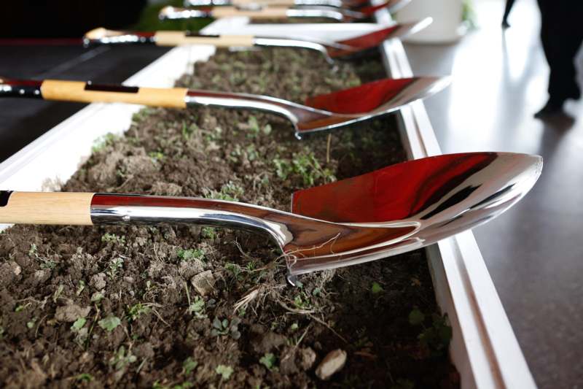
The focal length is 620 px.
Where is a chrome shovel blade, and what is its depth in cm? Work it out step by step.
Location: (423, 198)
Edge pixels: (294, 212), (541, 170)
Apparent span = √((541 − 294)² + (212 − 170)²) = 251 px
True span ≈ 29.0 cm
Depth = focal length × true span / apparent span = 620 × 29.0 / 251 = 71.6 cm
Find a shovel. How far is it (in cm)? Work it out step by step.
Location: (255, 41)
Edge pixels: (83, 38), (430, 23)
Apparent span = √((430 − 83)² + (38 − 23)²) = 347 px
True span ≈ 76.2 cm
Depth = focal length × true span / apparent span = 620 × 76.2 / 347 = 136.1 cm
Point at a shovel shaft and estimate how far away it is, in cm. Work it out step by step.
Location: (165, 39)
Edge pixels: (83, 37), (253, 40)
Apparent span = √((253 − 83)² + (40 − 37)²) = 170 px
True span ≈ 37.1 cm
Depth = focal length × true span / apparent span = 620 × 37.1 / 170 = 135.3 cm
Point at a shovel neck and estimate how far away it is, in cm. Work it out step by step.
Location: (188, 214)
Edge pixels: (92, 205), (293, 217)
Apparent span = √((293 − 92)² + (217 − 205)²) = 201 px
True span ≈ 23.1 cm
Depth = focal length × true span / apparent span = 620 × 23.1 / 201 = 71.3 cm
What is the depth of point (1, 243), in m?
0.750
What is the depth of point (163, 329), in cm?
66.2
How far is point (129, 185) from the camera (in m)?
0.881
